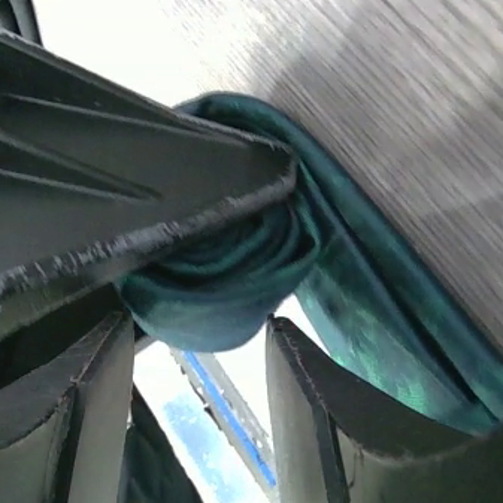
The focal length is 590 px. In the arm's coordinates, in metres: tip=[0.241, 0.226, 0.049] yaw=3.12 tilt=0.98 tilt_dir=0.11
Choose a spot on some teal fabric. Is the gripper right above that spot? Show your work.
Teal fabric: pixel (385, 318)
Spot straight below the gripper: (298, 267)
Gap right in the picture ≈ 0.029 m
Gap up in the picture ≈ 0.016 m (as if seen from straight overhead; perspective puts the point's pixel below the landing spot)
Picture right, in the arm's axes = (cos(yaw), sin(yaw)) = (cos(3.12), sin(3.12)) = (-1.000, 0.022)
Picture up, in the arm's axes = (-sin(yaw), cos(yaw)) = (-0.022, -1.000)
Move = gap right × picture right + gap up × picture up = 0.029 × (-1.000, 0.022) + 0.016 × (-0.022, -1.000) = (-0.029, -0.015) m
Target = tip + move = (0.241, 0.226) + (-0.029, -0.015) = (0.212, 0.211) m
Length of the move = √((-0.029)² + (-0.015)²) = 0.033 m
Lined up (within 0.02 m)? 0.033 ≥ 0.02, so no
